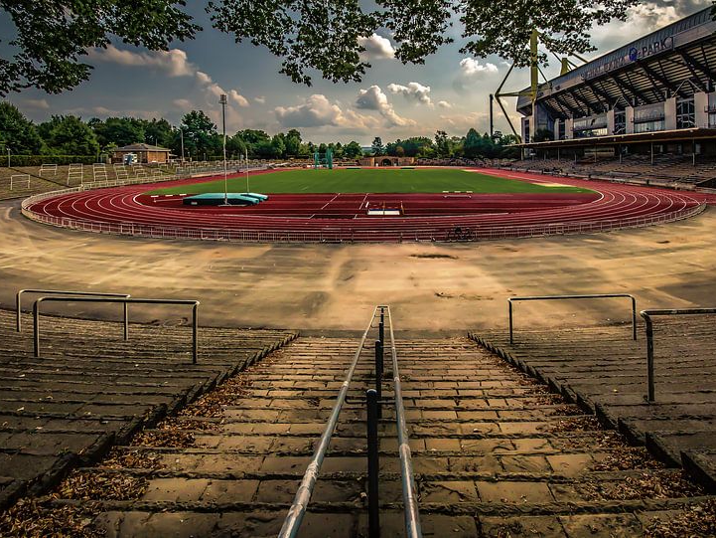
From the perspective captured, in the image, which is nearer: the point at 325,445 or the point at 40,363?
the point at 325,445

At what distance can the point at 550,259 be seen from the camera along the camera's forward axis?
27723mm

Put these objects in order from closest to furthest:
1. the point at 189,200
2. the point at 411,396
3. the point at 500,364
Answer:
the point at 411,396 < the point at 500,364 < the point at 189,200

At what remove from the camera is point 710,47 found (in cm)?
6840

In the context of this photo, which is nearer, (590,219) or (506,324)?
(506,324)

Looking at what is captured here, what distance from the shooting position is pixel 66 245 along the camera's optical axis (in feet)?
108

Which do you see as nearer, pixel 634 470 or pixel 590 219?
pixel 634 470

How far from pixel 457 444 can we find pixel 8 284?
79.7ft

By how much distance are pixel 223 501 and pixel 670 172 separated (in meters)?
87.7

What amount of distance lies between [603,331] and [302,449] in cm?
1238

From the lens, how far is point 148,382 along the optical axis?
7379 millimetres

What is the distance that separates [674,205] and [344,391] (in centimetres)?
5563

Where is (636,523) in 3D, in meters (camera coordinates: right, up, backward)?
(1.87, -1.71, -3.36)

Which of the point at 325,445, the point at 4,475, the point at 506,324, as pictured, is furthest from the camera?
the point at 506,324

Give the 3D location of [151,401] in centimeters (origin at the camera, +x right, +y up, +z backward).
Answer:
(-257, -165, -628)

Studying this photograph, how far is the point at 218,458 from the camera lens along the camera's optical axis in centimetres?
467

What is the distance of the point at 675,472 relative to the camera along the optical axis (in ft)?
13.4

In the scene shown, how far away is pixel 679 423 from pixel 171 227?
40.0 m

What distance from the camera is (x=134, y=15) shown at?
1003 cm

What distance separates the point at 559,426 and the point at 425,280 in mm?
17881

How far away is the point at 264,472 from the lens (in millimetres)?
4301

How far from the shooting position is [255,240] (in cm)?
3495

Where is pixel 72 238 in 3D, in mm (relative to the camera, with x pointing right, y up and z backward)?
(-20210, 2183, -35829)
